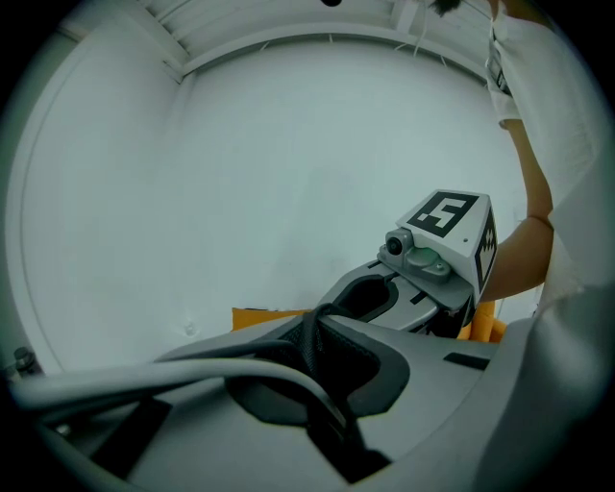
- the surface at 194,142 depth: 76 cm
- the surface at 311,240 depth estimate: 75 cm
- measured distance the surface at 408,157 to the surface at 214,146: 119 cm
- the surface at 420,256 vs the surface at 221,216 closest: The surface at 420,256
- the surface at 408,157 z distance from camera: 64 cm
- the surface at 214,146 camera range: 75 cm
